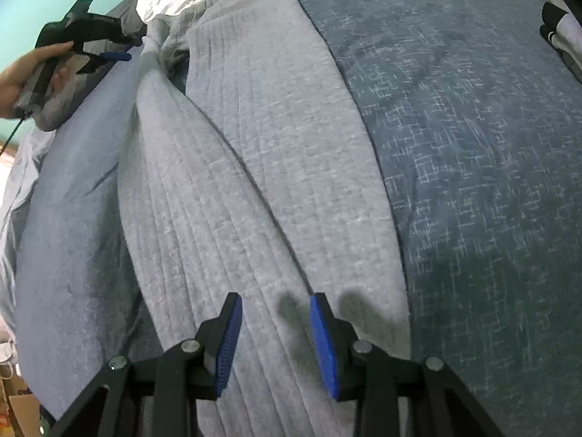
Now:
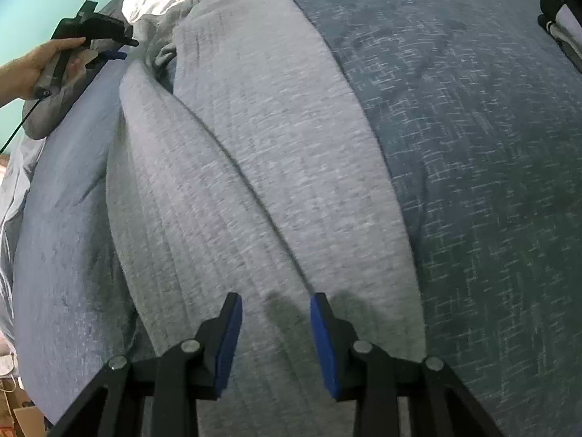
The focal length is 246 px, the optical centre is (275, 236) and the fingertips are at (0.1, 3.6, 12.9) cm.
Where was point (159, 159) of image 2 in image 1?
[171, 154]
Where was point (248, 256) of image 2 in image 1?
[249, 244]
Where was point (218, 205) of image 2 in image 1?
[224, 198]
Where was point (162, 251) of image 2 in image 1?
[169, 238]
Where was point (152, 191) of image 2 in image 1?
[162, 183]
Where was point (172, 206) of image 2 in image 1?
[181, 198]
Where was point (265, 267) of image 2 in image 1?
[264, 255]
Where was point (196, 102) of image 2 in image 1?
[207, 103]
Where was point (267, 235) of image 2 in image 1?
[267, 226]
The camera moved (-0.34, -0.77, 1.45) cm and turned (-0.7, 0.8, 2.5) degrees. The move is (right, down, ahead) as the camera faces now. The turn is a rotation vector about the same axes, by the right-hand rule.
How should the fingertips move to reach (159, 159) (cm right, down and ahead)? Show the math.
In image 1: (171, 154)
Lens distortion: too large to triangulate
Depth by eye ≈ 18.8 cm
Right of the camera ≈ -10.0 cm
Down from the camera ≈ -6.7 cm
Offset = (right, down, depth) - fingertips = (-10.0, -6.7, 18.8) - (0.1, 3.6, 12.9) = (-10.1, -10.3, 5.9) cm
Between the fingers? no
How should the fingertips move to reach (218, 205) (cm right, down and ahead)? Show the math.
In image 1: (224, 198)
Lens distortion: small
Without the rotation = (224, 198) rotated by (0.7, -0.8, -2.5) degrees = (219, 197)
Disparity in y = 197 - 205 = -8 px, too small to triangulate
Depth by eye ≈ 16.5 cm
Right of the camera = (x - centre x) · depth / focal length = (218 - 275) · 16.5 / 246 = -3.8 cm
Down from the camera = (y - centre y) · depth / focal length = (205 - 236) · 16.5 / 246 = -2.1 cm
Offset = (right, down, depth) - fingertips = (-3.8, -2.1, 16.5) - (0.1, 3.6, 12.9) = (-3.9, -5.7, 3.6) cm
Between the fingers? no
